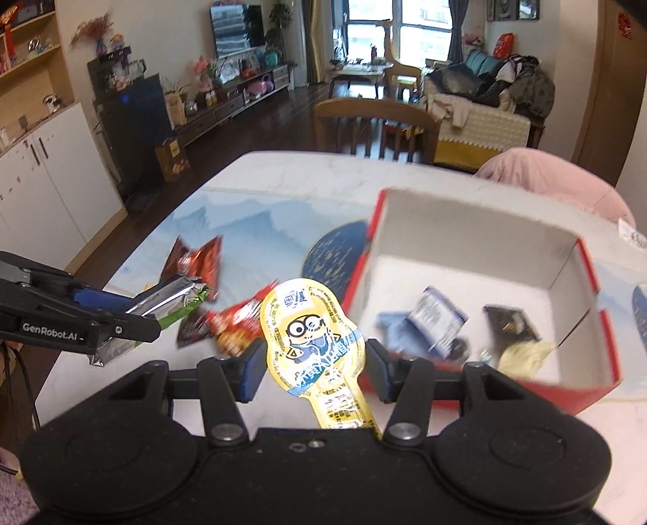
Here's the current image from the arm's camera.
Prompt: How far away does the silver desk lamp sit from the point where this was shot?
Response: no silver desk lamp in this image

Prompt: Find a yellow cartoon-printed pack and give the pixel.
Response: x=313, y=335

Prompt: does the spot at pixel x=405, y=23 sit closer to the lens than the blue-and-white sachet does
Reply YES or NO.
Response: NO

